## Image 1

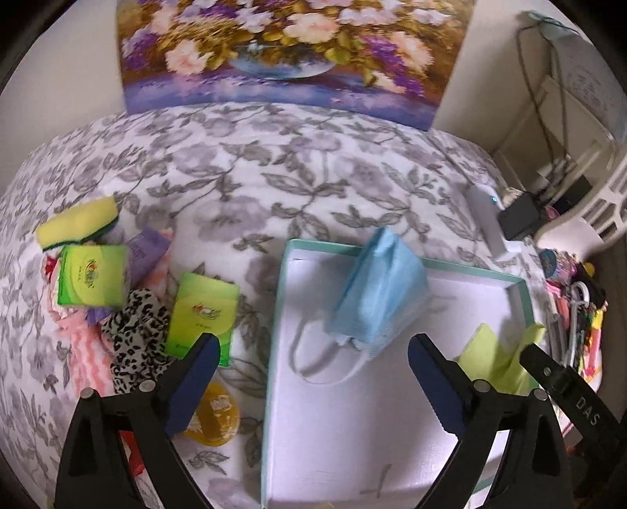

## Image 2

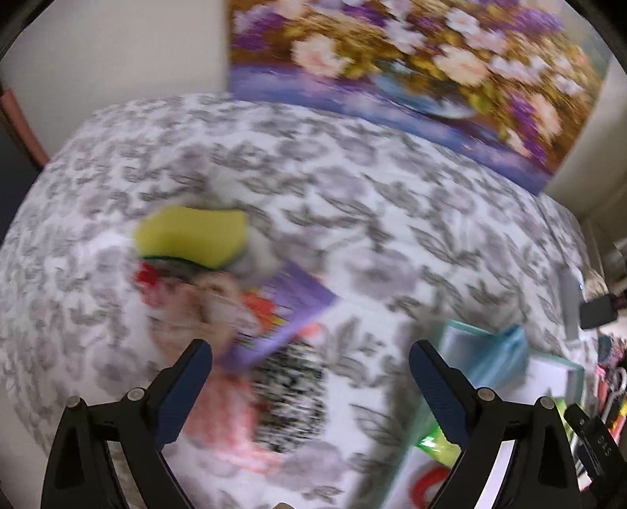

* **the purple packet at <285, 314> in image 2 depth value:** 187 millimetres.
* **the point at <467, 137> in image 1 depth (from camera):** 404 millimetres.
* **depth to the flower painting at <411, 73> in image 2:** 264 millimetres.
